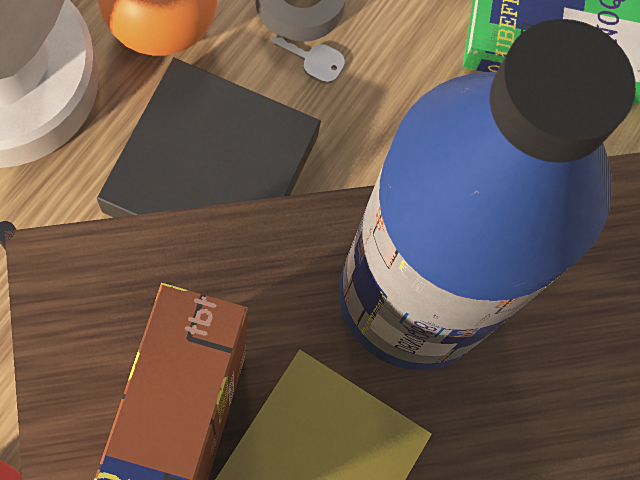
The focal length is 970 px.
- farther of the spot at pixel (383, 275) and the box at (207, 147): the box at (207, 147)
- closer to camera (the bottle at (487, 196) vs the key at (316, 60)): the bottle
- the spot at pixel (266, 156) depth (from camera): 59.9cm
- more remote of the spot at pixel (150, 47) and the spot at pixel (525, 232): the spot at pixel (150, 47)
- camera-to-spot at pixel (399, 79) distance: 65.4cm
- camera-to-spot at pixel (141, 232) distance: 39.7cm
- the spot at pixel (39, 71) range from camera: 58.7cm
